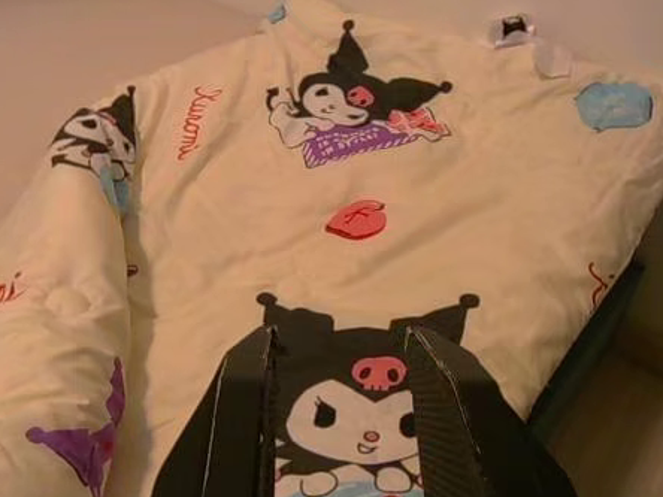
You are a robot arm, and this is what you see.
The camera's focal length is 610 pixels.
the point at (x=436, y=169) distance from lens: 72.2 cm
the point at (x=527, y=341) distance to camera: 52.1 cm
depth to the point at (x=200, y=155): 76.3 cm
